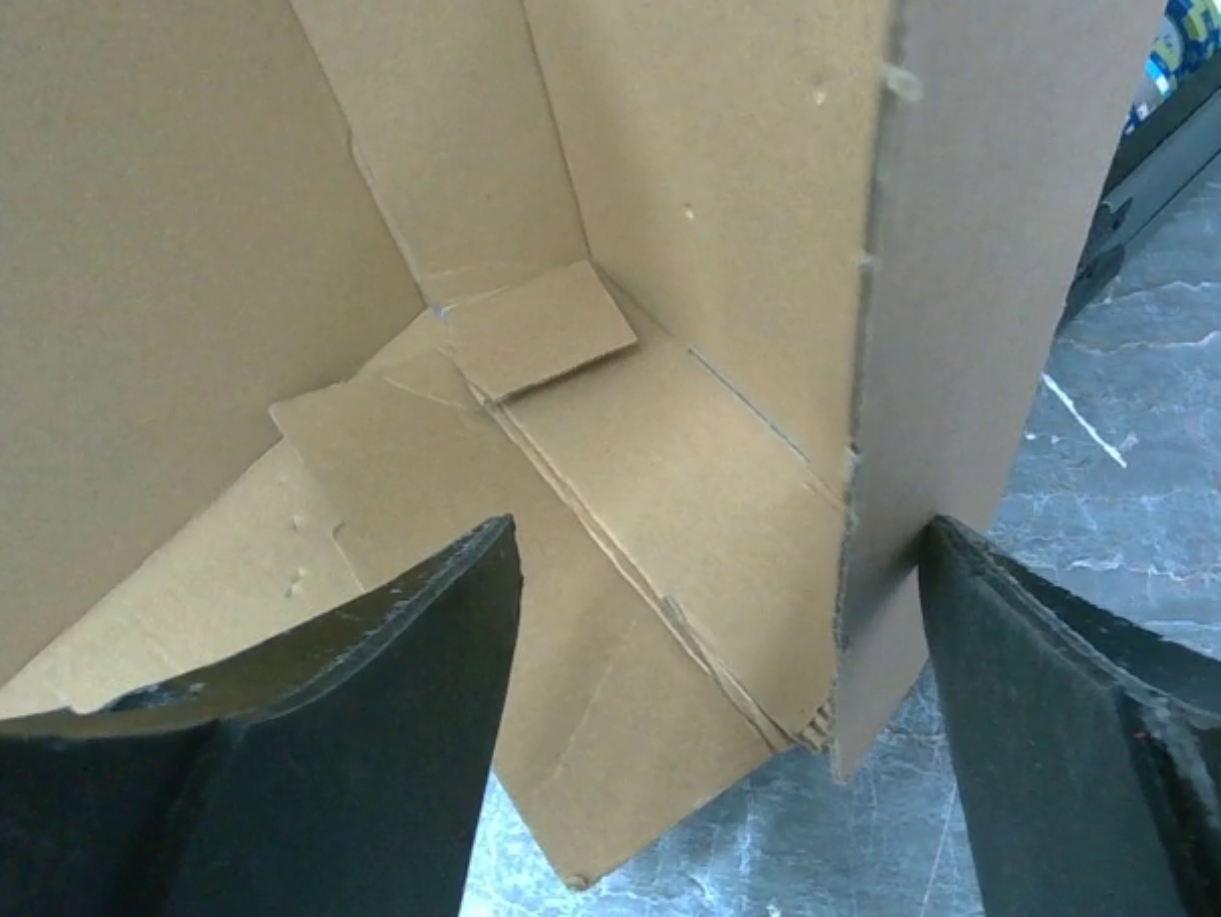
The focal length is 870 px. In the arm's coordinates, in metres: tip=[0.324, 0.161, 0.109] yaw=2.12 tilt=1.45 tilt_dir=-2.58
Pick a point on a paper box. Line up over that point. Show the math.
Paper box: at (692, 182)
Going straight down, the gripper lands at: (754, 678)
Error right in the picture ~ -0.008 m
Error up in the picture ~ 0.102 m
Picture right, in the arm's axes = (cos(yaw), sin(yaw)) = (cos(2.12), sin(2.12)) = (-0.522, 0.853)
Picture up, in the arm's axes = (-sin(yaw), cos(yaw)) = (-0.853, -0.522)
Move = error right * picture right + error up * picture up = -0.008 * (-0.522, 0.853) + 0.102 * (-0.853, -0.522) = (-0.083, -0.060) m
Goal = tip + move = (0.324, 0.161) + (-0.083, -0.060) = (0.241, 0.101) m
Distance to move = sqrt((-0.083)**2 + (-0.060)**2) = 0.102 m
Already lined up (within 0.02 m)? 0.102 >= 0.02, so no
